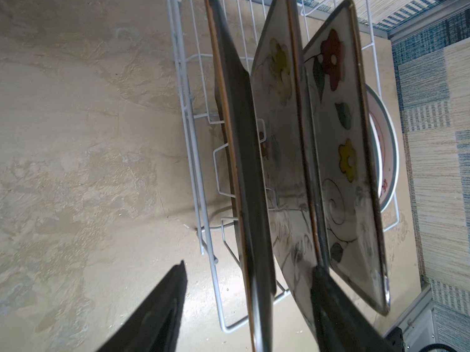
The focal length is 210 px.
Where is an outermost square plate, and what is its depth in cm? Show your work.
Position in the image: (332, 51)
Edges: (328, 17), (364, 300)
Size in the image = √((364 − 328)² + (300 − 17)²) = 285 px
Physical size ≈ 21.1 cm
Depth = focal length × physical size ÷ size in the image = 210 × 21.1 ÷ 285 = 15.5 cm
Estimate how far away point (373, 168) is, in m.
0.14
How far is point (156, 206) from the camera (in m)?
0.27
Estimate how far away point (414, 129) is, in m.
0.64
